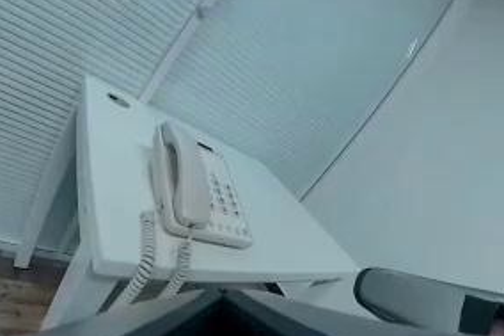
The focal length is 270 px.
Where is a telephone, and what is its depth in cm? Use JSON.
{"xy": [197, 200], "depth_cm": 34.8}
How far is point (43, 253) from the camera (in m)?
0.950
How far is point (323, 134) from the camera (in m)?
1.261
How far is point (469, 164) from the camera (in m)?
0.968
